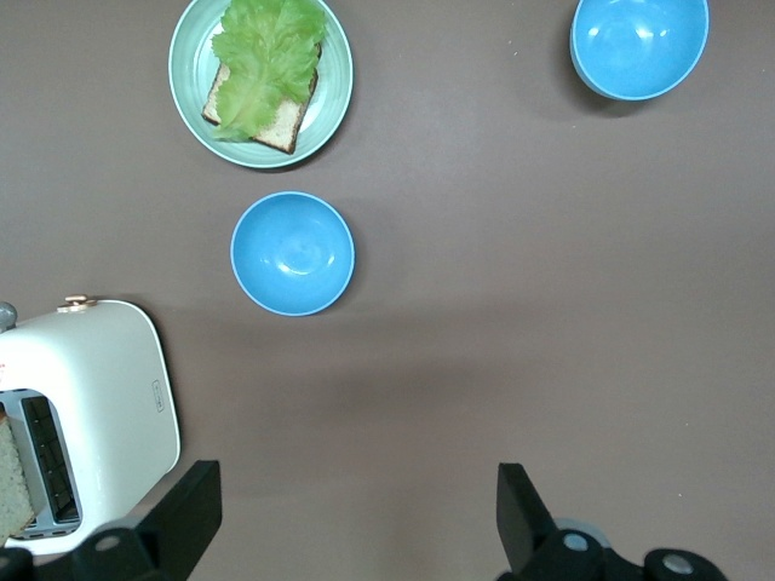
[request] If the gripper fingers can only open to 67 mm, is the blue bowl at (292, 242) narrow enough to fit between them?
[reply] No.
[request] quick one: does the blue bowl at (292, 242) move right or left to get to the toaster?
[reply] Left.
[request] For moving the blue bowl at (292, 242) to the green plate at (195, 63), state the direction in the image: up or down.
[reply] Up.
[request] To get the blue bowl at (292, 242) onto the toaster, is the required image direction down or up?
[reply] Down.
[request] Assuming the camera doesn't move, which way should the green plate at (195, 63) be pushed sideways so it sits in the horizontal centre of the image?
[reply] Right.
